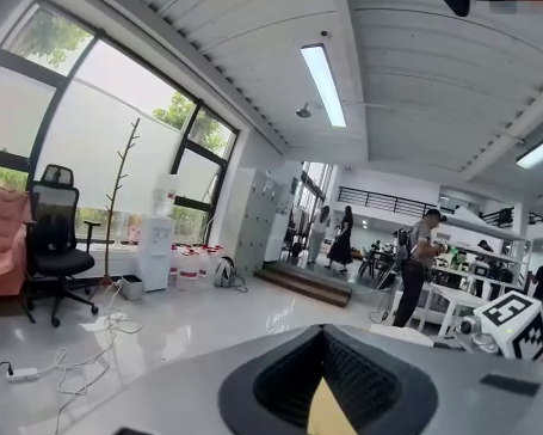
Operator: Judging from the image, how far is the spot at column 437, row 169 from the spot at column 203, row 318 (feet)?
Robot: Around 14.4 feet.
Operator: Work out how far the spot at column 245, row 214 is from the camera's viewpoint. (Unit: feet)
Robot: 9.5 feet from the camera.
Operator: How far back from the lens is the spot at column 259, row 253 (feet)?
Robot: About 11.2 feet.
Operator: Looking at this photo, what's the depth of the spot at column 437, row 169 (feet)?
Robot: 8.1 feet, roughly.
